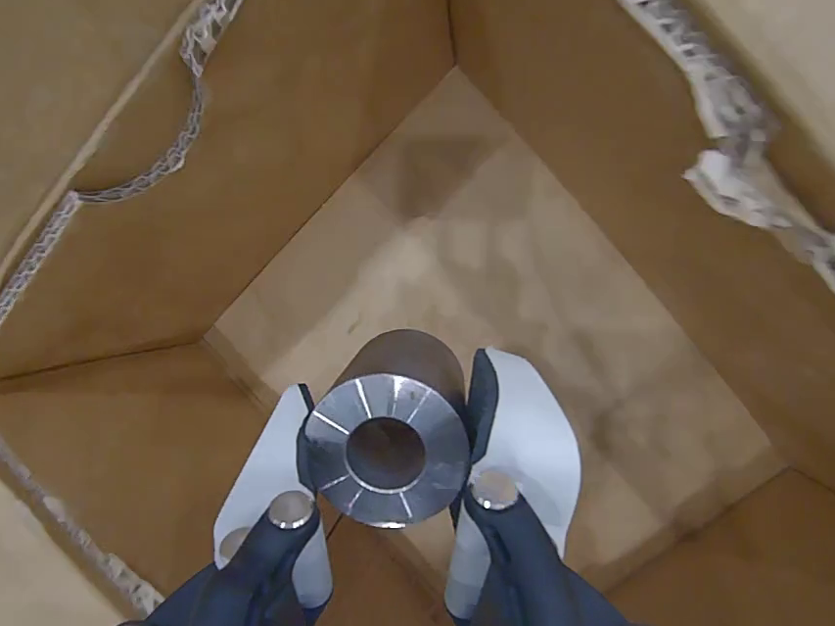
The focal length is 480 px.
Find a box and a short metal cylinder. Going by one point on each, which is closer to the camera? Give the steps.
Box: at (457, 110), depth ≈ 25.4 cm
Short metal cylinder: at (388, 441), depth ≈ 11.1 cm
Depths: 11.1 < 25.4
Closer: short metal cylinder
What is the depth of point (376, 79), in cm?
20.2
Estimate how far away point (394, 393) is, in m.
0.104
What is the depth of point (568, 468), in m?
0.097
